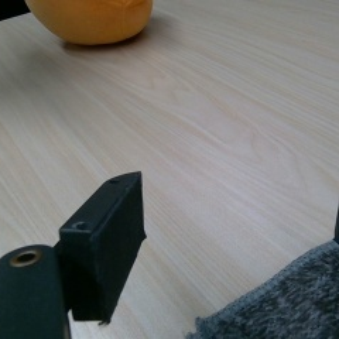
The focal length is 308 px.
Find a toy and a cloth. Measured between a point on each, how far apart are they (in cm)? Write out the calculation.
Toy: pixel (91, 17), depth ≈ 33.8 cm
Cloth: pixel (307, 303), depth ≈ 13.0 cm
Difference in the image plane ≈ 28.3 cm
Depth difference = 33.8 - 13.0 = 20.8 cm
Straight-line distance = sqrt(difference in the image plane^2 + depth difference^2) = sqrt(28.3^2 + 20.8^2) = 35.1 cm
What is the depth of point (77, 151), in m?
0.245
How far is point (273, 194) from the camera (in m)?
0.201
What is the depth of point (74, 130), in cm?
26.5
